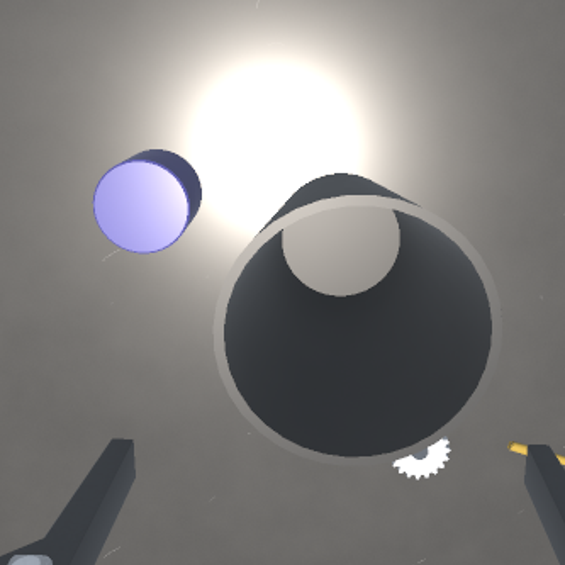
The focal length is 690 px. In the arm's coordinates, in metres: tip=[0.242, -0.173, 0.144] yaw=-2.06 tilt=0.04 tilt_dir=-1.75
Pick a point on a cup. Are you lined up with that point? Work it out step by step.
Cup: at (357, 324)
Going straight down, the gripper lands at: (319, 267)
Offset right in the image ≈ 0.015 m
Offset up in the image ≈ -0.016 m
Image right, in the arm's axes = (cos(yaw), sin(yaw)) = (cos(-2.06), sin(-2.06)) = (-0.470, -0.883)
Image up, in the arm's axes = (-sin(yaw), cos(yaw)) = (0.883, -0.470)
Move = offset right * image right + offset up * image up = 0.015 * (-0.470, -0.883) + (-0.016) * (0.883, -0.470) = (-0.021, -0.006) m
Target = tip + move = (0.242, -0.173) + (-0.021, -0.006) = (0.221, -0.179) m
Distance to move = sqrt((-0.021)^2 + (-0.006)^2) = 0.022 m
Lined up (within 0.02 m)? 0.022 >= 0.02, so no
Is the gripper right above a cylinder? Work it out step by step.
Cylinder: at (148, 201)
Going straight down, the gripper lands at: (319, 267)
Offset right in the image ≈ -0.066 m
Offset up in the image ≈ 0.035 m
Image right, in the arm's axes = (cos(yaw), sin(yaw)) = (cos(-2.06), sin(-2.06)) = (-0.470, -0.883)
Image up, in the arm's axes = (-sin(yaw), cos(yaw)) = (0.883, -0.470)
Move = offset right * image right + offset up * image up = -0.066 * (-0.470, -0.883) + 0.035 * (0.883, -0.470) = (0.062, 0.042) m
Target = tip + move = (0.242, -0.173) + (0.062, 0.042) = (0.304, -0.131) m
Distance to move = sqrt(0.062^2 + 0.042^2) = 0.075 m
Lined up (within 0.02 m)? 0.075 >= 0.02, so no
